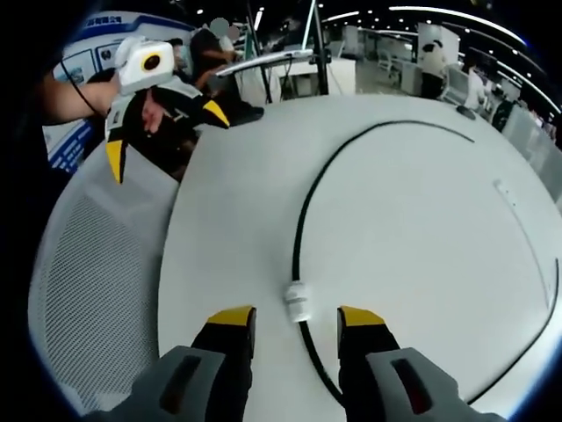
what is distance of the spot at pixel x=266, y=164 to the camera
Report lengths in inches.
Maybe 10.7 in.
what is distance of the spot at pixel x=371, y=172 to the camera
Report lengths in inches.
Maybe 9.2 in.
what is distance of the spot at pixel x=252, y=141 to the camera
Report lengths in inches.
Maybe 12.8 in.
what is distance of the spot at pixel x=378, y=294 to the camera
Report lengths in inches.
Maybe 5.5 in.
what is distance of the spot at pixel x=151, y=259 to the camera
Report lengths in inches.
Maybe 7.9 in.
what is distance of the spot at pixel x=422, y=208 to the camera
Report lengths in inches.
Maybe 7.3 in.
